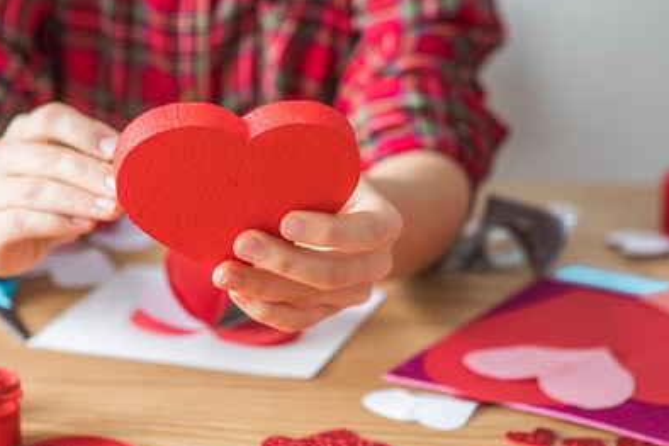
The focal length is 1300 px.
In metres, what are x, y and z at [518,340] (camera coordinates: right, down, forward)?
(0.14, 0.09, 0.97)

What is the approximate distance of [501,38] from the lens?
1278mm

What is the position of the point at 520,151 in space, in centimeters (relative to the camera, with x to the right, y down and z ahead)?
(30, -11, 207)

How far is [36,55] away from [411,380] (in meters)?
0.56

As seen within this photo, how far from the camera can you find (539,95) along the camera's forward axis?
80.4 inches

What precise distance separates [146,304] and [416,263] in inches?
8.7

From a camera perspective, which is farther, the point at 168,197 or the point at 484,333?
the point at 484,333

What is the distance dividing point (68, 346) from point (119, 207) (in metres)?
0.17

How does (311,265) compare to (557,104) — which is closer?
(311,265)

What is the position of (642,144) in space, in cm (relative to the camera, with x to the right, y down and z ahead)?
(49, -12, 209)

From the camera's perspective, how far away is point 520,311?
3.38ft

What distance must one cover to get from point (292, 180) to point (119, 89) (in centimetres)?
62

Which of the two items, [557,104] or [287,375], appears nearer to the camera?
[287,375]

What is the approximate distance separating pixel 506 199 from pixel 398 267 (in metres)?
0.29

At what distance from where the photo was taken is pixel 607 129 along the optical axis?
207cm

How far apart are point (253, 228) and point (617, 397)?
286 mm

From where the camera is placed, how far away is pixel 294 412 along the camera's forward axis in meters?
0.84

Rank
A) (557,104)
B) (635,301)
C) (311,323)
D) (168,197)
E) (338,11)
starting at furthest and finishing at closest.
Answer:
(557,104) > (338,11) > (635,301) > (311,323) > (168,197)

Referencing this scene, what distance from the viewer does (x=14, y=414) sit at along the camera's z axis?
76cm

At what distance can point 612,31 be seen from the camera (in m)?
2.01

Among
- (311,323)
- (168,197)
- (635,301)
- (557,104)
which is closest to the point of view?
(168,197)

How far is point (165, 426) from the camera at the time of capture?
31.9 inches

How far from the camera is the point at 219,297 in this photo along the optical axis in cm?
96
